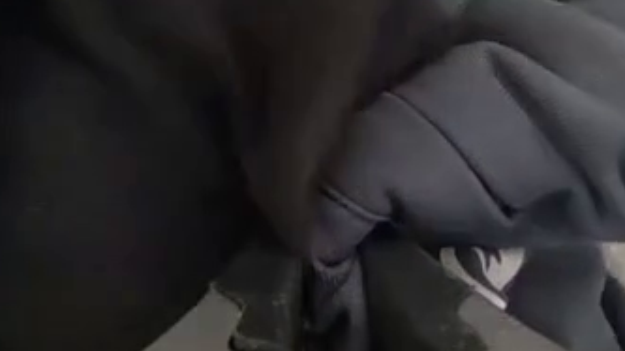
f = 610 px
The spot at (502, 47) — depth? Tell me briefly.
Roughly 3.8 inches from the viewpoint.
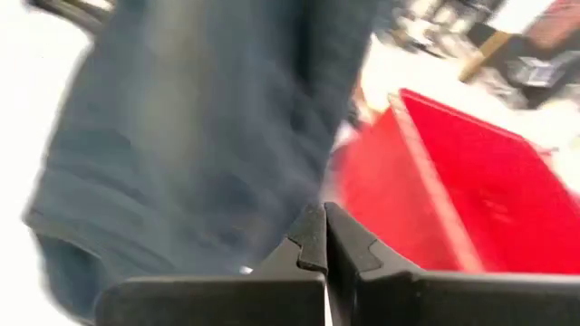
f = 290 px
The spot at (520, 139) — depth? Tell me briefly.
Roughly 22.3 inches from the viewpoint.
